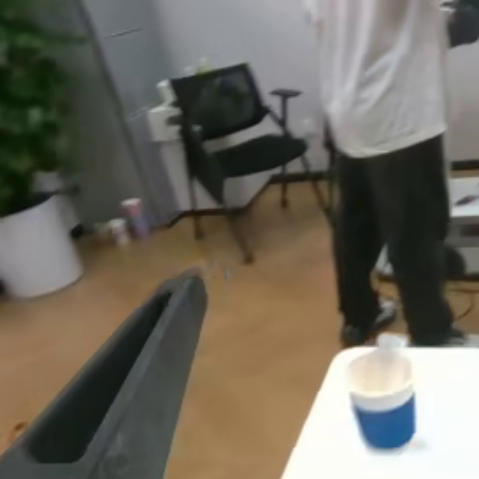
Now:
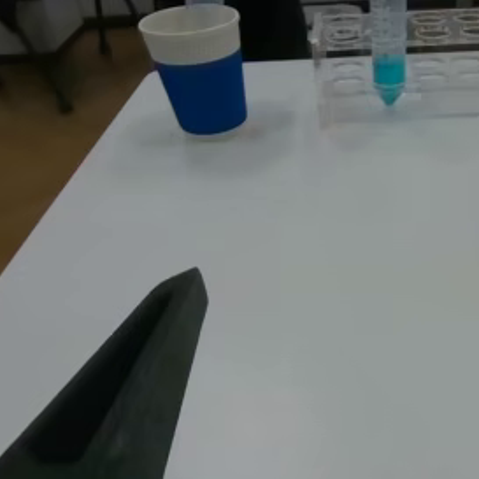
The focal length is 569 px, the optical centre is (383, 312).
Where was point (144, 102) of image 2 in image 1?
[334, 395]
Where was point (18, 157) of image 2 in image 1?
[208, 304]
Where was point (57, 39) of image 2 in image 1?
[247, 196]
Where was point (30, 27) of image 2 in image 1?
[230, 194]
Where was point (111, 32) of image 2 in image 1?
[291, 187]
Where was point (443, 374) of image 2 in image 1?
out of view
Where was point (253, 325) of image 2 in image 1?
out of view
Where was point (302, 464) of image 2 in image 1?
out of view
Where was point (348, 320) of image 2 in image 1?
out of view
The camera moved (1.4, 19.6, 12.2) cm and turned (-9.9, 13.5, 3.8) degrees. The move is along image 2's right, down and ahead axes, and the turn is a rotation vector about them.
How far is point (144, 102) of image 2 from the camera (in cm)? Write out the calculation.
In image 1: (334, 395)
Lens distortion: small
With the camera's turn undone = (334, 395) rotated by (9.9, -13.5, -3.8) degrees = (197, 305)
Parallax in y = 305 − 102 = 203 px
Pixels from centre = 305 − 312 = -7 px
Depth = (focal length × move down − pixels from centre × move ahead) ÷ parallax = (569 × 19.6 − (-7) × 12.2) ÷ 203 = (11152.4 − (-85.4)) ÷ 203 = 11237.8 ÷ 203 = 55.4 cm
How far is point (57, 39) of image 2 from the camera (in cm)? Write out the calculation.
In image 1: (247, 196)
Lens distortion: too large to triangulate
Estimated depth ≈ 281.4 cm
